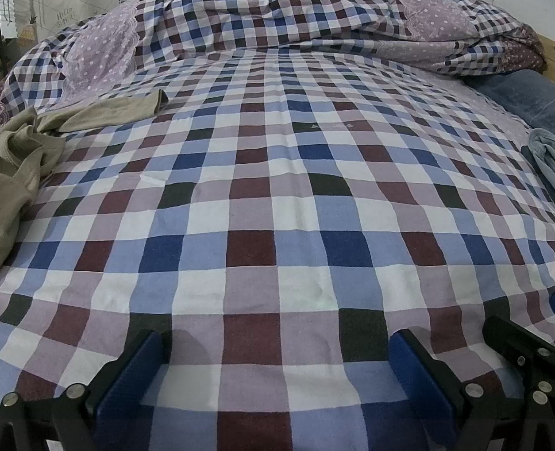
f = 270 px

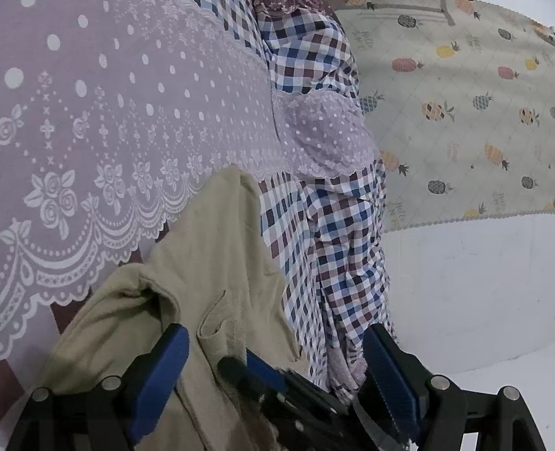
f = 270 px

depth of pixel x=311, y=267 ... 73.2 centimeters.
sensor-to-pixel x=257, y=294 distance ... 30.4 centimeters.
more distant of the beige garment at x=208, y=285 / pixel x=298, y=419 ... The beige garment at x=208, y=285.
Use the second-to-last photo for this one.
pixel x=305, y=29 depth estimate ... 50.5 centimeters.
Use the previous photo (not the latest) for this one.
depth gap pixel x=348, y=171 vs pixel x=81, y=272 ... 6.2 centimeters.
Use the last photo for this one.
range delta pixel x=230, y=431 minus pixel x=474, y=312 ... -105.6 centimeters.
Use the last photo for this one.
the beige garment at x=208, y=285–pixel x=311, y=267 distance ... 55.7 centimeters.
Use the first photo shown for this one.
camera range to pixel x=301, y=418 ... 7.6 centimeters.
